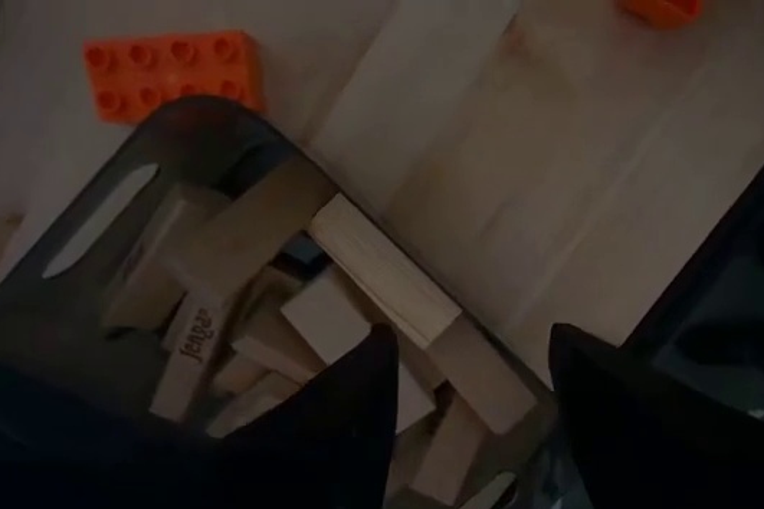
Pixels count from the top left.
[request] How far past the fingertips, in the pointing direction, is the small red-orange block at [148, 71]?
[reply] 109 millimetres
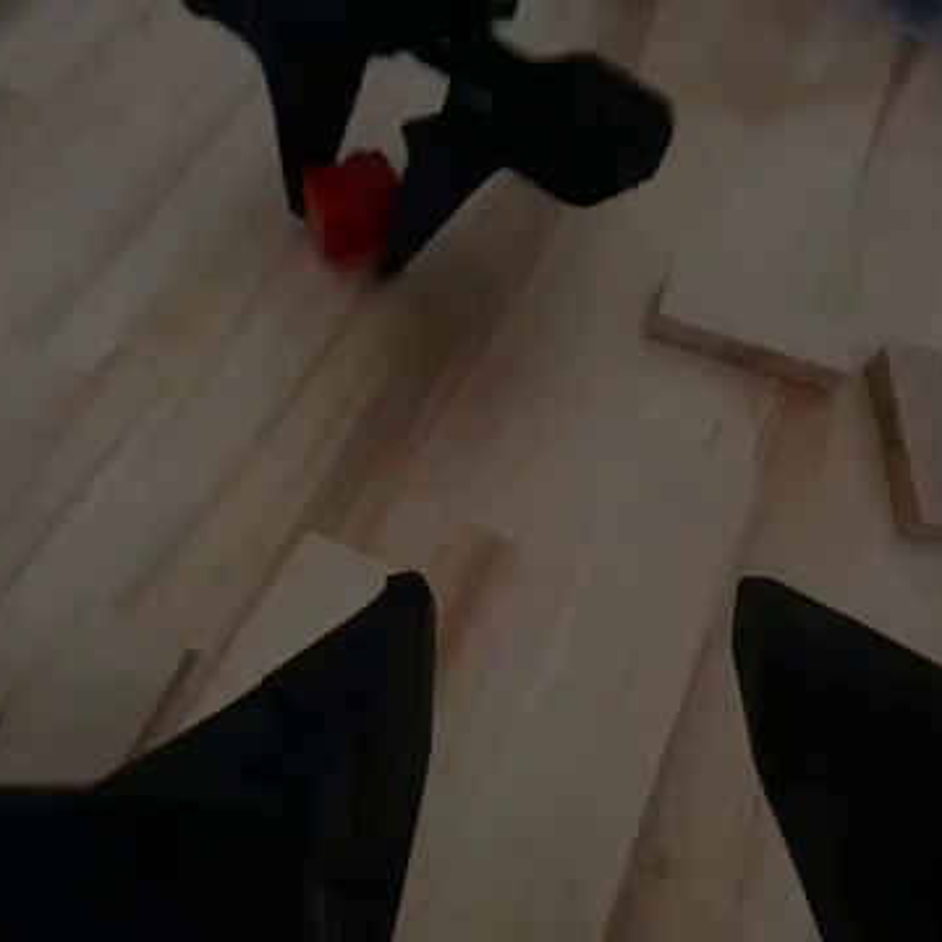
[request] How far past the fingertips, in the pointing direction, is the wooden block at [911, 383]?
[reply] 215 millimetres
